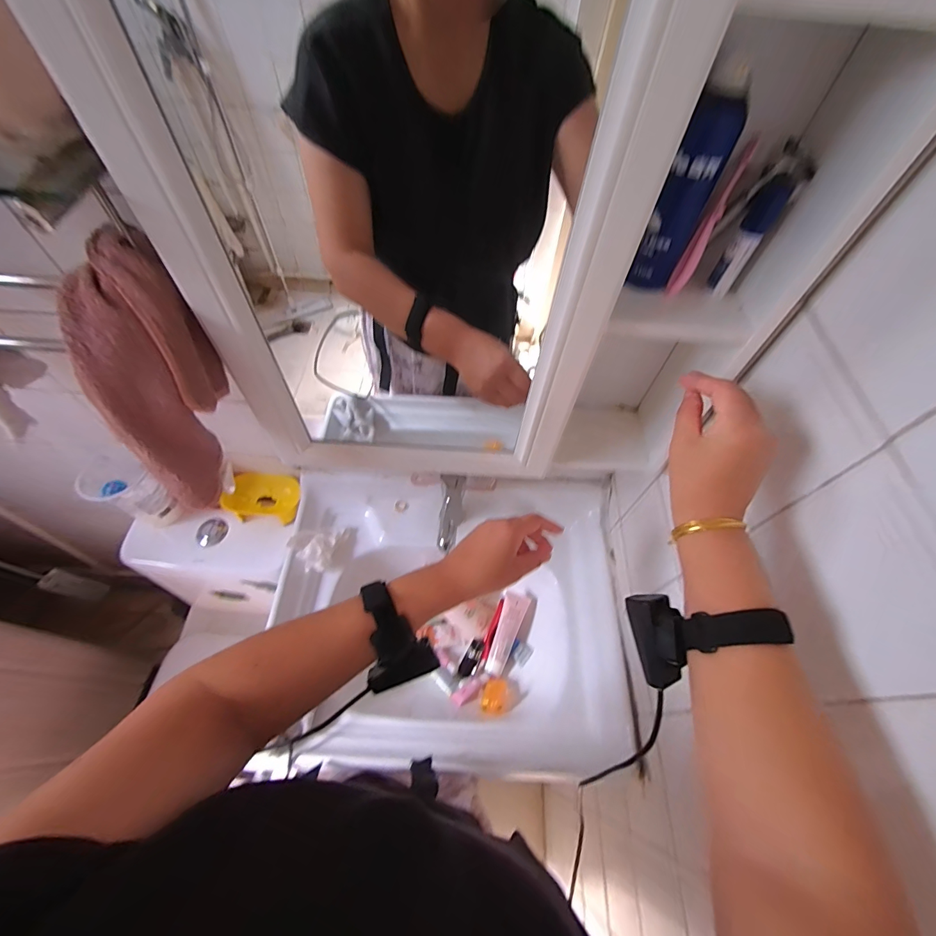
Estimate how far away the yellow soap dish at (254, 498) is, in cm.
82.8
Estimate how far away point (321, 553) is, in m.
0.761
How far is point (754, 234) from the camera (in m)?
0.355
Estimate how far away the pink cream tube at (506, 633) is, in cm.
79.6
